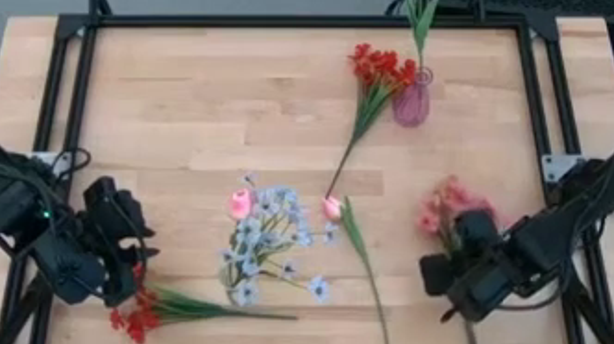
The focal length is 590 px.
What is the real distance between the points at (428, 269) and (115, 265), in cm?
44.9
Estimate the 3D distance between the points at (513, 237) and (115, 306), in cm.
52.4
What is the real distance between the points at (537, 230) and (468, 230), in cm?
15.7
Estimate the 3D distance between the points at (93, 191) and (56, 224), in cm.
14.9
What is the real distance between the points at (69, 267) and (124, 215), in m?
0.12
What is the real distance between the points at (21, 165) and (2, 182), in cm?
22.5
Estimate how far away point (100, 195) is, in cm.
83.7
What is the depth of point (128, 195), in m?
0.79
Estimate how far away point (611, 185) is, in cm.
68.7
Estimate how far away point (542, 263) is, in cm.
73.0
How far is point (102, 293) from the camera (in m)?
0.78
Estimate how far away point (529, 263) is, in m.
0.74
